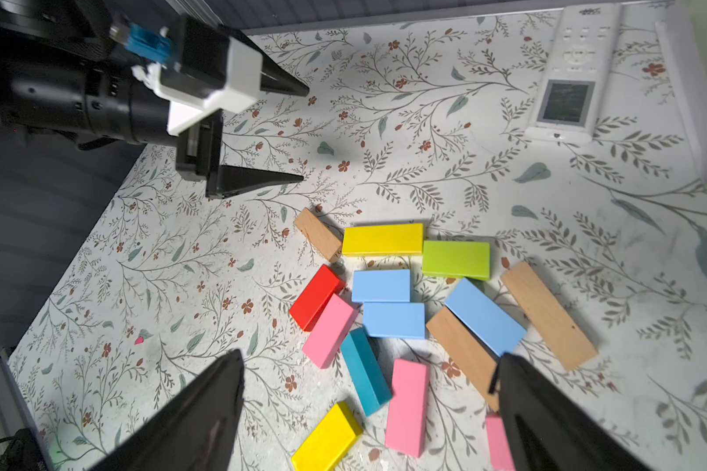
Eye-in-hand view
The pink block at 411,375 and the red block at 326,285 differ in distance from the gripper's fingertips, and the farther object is the red block.
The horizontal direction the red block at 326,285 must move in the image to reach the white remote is right.
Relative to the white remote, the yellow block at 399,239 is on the left in the image.
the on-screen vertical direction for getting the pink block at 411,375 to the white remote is up
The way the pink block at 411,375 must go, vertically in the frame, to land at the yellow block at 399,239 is up.
